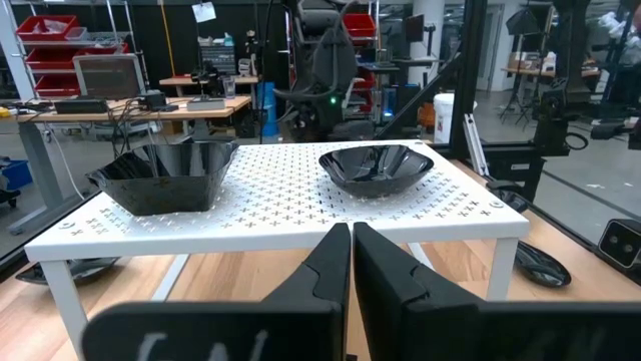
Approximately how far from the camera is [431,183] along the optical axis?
0.893ft

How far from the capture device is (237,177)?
295 millimetres

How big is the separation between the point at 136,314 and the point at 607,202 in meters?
3.228

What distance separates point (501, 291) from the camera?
238 mm

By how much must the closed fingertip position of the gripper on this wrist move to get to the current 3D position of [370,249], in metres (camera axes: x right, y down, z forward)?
(0.002, -0.002, -0.026)

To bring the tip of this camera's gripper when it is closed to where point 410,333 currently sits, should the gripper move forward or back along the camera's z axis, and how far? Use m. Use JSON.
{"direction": "back", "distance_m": 0.053}

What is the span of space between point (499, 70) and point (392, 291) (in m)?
5.266

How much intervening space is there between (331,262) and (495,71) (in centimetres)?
521.0

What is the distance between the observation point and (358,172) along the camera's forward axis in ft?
0.977

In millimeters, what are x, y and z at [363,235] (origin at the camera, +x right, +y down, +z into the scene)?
(11, 15, 93)

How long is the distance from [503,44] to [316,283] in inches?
205.73

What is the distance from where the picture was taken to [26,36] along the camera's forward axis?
11.131 feet

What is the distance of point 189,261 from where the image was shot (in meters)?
0.413

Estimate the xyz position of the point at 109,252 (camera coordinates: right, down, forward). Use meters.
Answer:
(-0.130, 0.042, 0.196)

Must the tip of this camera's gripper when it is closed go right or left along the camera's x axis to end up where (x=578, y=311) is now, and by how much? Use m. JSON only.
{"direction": "right", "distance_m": 0.017}

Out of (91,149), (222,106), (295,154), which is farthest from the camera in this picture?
(91,149)

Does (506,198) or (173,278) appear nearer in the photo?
(173,278)

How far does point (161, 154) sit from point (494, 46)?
5043 millimetres

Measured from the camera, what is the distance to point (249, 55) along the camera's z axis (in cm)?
499.6

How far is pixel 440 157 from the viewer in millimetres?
331

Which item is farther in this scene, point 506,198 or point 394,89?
point 394,89

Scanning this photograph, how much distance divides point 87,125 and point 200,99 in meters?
0.789

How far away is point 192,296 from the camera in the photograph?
355 mm

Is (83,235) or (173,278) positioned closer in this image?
(83,235)

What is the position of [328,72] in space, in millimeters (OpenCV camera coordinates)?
(7, -160, 466)

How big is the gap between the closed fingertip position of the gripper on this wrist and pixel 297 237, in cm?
9.8

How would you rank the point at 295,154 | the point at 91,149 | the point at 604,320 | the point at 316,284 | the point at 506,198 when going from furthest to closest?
the point at 91,149 → the point at 506,198 → the point at 295,154 → the point at 316,284 → the point at 604,320
